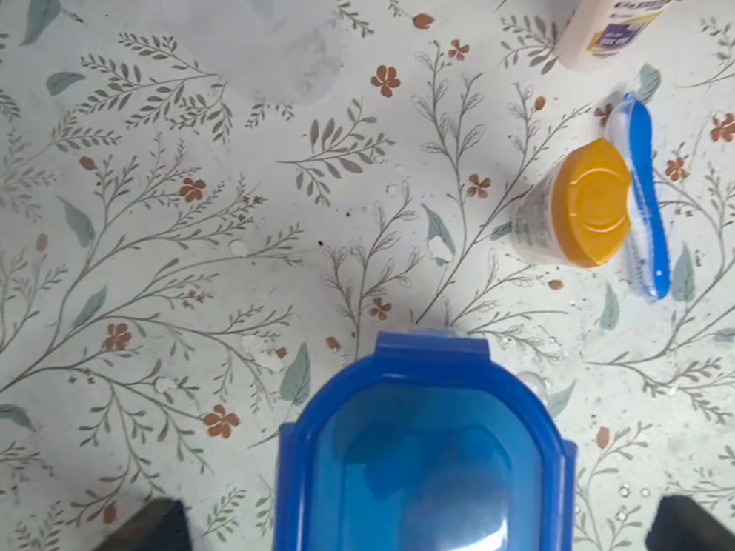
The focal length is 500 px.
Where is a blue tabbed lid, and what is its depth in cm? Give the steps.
Position in the image: (427, 455)
Edge pixels: (277, 495), (572, 509)
Span in the image = √((572 - 277)² + (509 - 495)²) = 295 px
Actual span ≈ 8.1 cm
Depth = focal length × actual span / span in the image = 500 × 8.1 / 295 = 13.7 cm
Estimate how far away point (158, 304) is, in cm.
28.8
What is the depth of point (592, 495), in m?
0.28
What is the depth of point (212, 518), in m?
0.28
